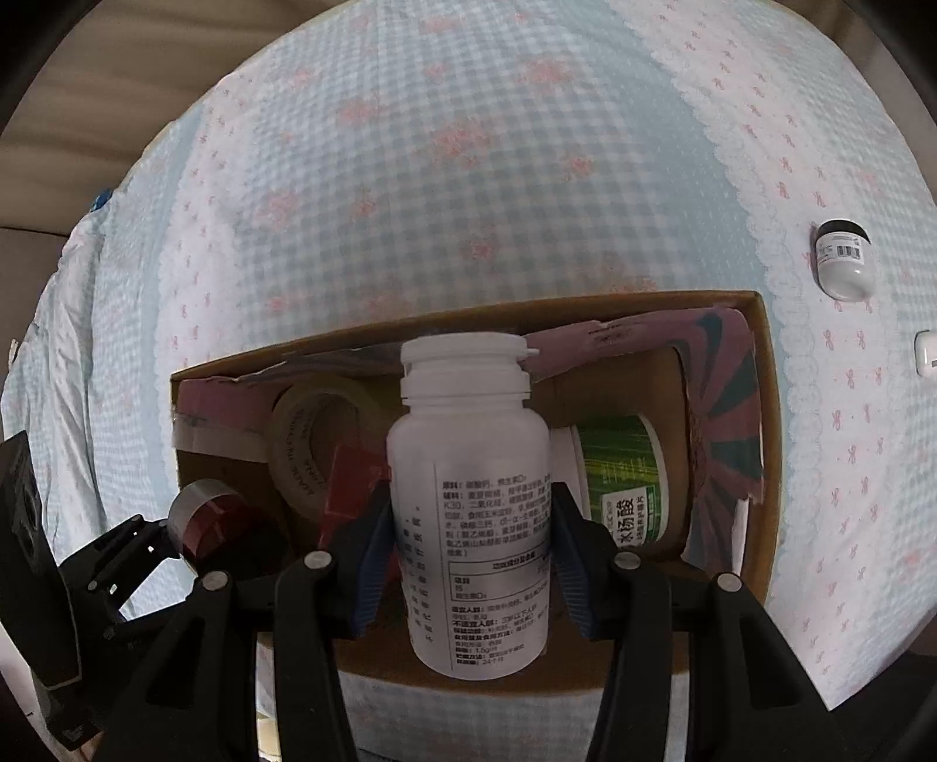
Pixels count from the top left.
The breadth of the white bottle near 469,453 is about 4.3 centimetres.
